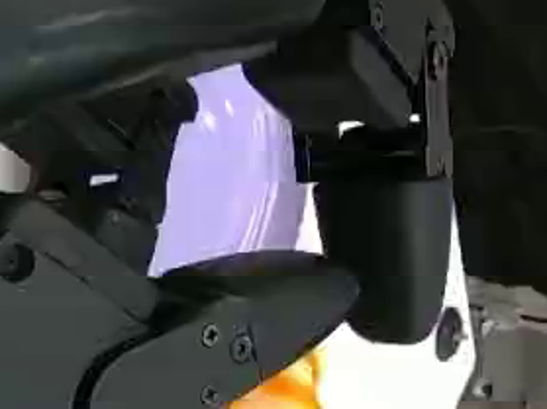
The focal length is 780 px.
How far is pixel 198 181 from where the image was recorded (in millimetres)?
411

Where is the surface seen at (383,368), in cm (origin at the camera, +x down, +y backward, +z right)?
(13.8, -63.6, 9.2)

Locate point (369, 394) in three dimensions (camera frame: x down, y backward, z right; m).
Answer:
(0.154, -0.618, 0.078)

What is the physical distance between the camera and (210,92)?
41.7 cm

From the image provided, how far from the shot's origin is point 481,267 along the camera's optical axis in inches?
43.50

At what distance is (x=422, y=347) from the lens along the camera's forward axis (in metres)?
0.70

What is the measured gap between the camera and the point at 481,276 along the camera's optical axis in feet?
3.66

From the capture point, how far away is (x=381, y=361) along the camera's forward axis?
0.63 metres

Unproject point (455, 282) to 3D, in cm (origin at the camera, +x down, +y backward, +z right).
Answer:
(7.9, -76.1, 18.2)

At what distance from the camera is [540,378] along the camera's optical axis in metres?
2.46

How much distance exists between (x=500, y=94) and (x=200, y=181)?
0.66 meters

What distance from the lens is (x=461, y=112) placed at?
1.01 metres

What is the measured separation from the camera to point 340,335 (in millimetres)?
569
